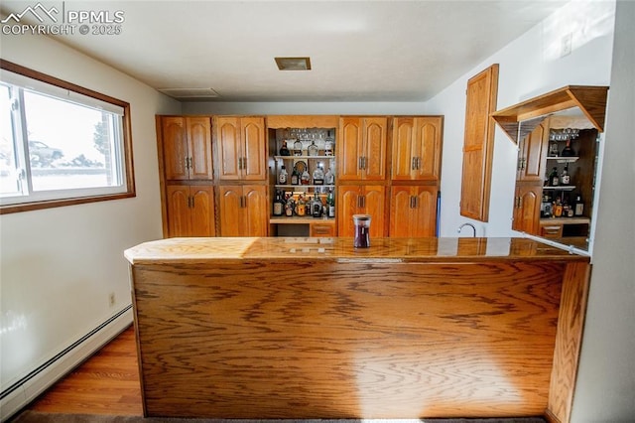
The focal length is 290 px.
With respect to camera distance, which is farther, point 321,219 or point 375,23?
point 321,219

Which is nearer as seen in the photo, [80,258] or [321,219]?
[80,258]

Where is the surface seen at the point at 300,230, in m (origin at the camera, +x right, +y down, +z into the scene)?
(-0.25, 0.28, 4.17)

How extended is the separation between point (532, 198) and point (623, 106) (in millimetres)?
658

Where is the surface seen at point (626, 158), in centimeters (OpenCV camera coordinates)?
(135, -23, 126)

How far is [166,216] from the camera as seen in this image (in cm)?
356

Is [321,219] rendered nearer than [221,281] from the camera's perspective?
No

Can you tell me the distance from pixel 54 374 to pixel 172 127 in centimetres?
259

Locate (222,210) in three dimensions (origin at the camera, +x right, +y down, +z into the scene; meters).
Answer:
(-1.20, -0.02, 3.65)

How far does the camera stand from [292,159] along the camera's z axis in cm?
405

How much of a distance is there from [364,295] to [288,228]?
109 inches

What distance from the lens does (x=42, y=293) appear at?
194 cm

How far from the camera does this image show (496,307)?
152cm

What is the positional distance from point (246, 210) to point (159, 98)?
5.44ft

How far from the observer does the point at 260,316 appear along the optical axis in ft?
5.01

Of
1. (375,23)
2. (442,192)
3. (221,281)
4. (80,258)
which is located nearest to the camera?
(221,281)

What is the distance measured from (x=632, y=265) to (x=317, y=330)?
4.80 ft

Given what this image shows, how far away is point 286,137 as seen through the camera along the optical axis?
402cm

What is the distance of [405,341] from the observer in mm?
1550

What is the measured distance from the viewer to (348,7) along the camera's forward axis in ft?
5.36

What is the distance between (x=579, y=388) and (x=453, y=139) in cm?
234

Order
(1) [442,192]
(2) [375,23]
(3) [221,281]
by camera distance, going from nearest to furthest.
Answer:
1. (3) [221,281]
2. (2) [375,23]
3. (1) [442,192]

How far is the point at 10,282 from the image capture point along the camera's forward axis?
1736 mm
